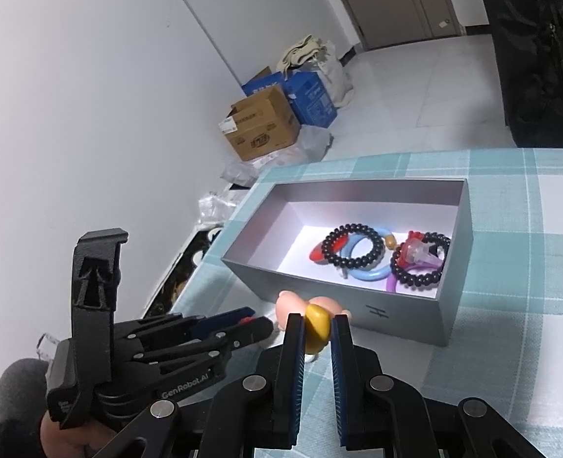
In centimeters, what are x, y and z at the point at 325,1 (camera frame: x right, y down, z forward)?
(28.6, -182.5, 189.7)

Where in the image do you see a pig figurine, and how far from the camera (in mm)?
(311, 312), 121 mm

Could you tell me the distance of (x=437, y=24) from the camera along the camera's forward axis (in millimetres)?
1699

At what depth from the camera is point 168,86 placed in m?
1.078

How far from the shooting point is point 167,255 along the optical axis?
3.742 ft

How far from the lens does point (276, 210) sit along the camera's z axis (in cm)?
30.0

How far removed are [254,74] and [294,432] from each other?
5.296ft

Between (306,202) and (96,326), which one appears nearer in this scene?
(96,326)

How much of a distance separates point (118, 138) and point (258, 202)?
2.749 ft

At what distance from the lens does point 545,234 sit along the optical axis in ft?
0.557

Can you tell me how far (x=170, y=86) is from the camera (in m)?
1.087

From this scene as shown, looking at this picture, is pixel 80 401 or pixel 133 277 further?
pixel 133 277

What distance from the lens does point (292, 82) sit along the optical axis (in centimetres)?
129.6

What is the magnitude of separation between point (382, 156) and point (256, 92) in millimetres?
1169

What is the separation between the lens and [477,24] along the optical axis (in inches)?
59.22

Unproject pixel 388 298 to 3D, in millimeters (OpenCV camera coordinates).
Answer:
(58, 37, 153)

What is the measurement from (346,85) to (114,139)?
125.0 centimetres

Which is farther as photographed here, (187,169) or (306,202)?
(187,169)
